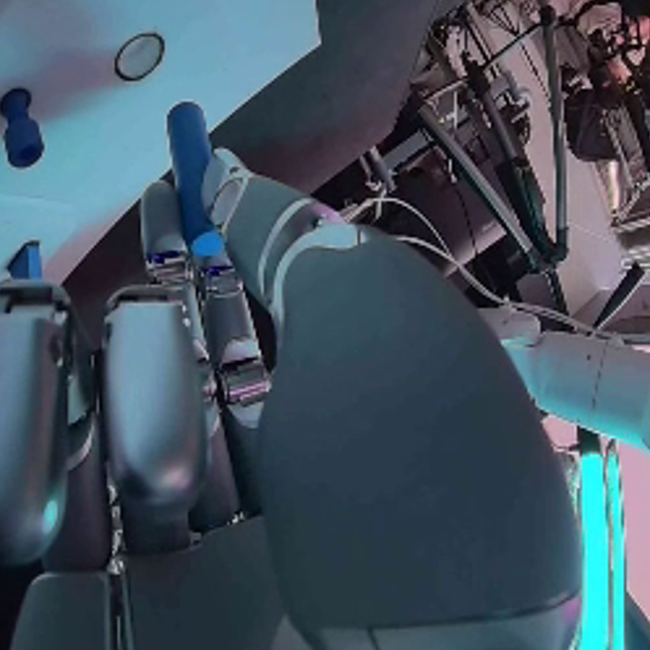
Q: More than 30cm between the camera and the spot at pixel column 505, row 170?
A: Yes.
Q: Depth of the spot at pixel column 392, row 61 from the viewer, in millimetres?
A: 308mm.
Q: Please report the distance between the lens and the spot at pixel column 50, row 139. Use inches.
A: 4.3in.
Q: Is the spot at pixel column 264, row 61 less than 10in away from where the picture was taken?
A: Yes.
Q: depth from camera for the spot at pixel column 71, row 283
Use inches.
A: 9.8in.
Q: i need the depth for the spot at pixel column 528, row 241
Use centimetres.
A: 59.9cm.
